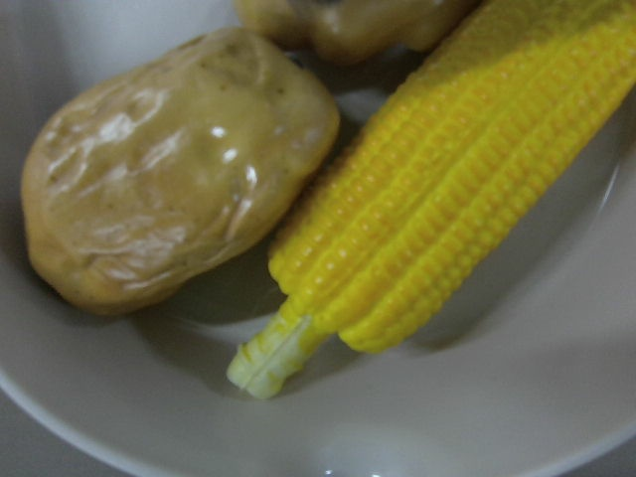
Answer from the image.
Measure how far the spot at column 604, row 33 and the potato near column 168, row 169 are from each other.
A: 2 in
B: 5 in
B
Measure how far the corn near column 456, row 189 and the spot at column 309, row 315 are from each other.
2 in
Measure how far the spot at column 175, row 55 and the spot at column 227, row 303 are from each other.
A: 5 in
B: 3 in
B
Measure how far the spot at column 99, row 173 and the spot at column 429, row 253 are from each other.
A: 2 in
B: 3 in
B
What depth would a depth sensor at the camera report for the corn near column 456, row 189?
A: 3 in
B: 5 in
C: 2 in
B
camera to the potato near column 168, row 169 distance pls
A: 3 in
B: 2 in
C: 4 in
C
